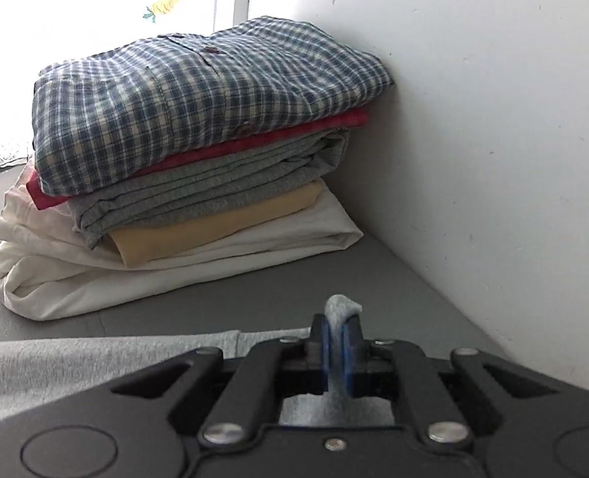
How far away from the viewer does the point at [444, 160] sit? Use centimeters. about 25 centimeters
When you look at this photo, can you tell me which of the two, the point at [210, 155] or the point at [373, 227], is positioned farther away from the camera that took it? the point at [373, 227]
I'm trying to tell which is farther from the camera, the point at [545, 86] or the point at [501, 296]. the point at [501, 296]
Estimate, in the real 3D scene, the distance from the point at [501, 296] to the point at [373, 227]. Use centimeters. about 15 centimeters
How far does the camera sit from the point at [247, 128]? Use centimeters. about 24 centimeters
